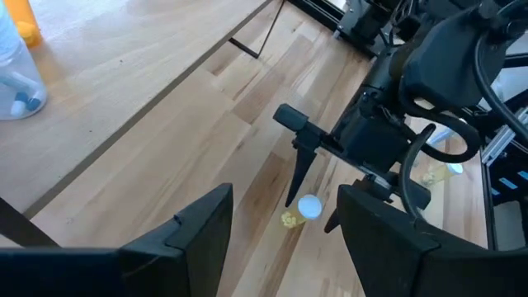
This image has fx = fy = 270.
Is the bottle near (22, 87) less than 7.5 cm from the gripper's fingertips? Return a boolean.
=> false
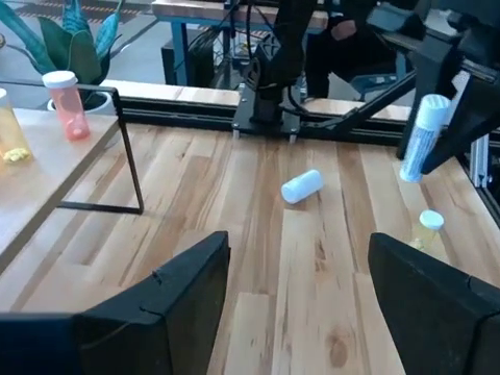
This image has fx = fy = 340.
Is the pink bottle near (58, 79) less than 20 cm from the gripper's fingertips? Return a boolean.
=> false
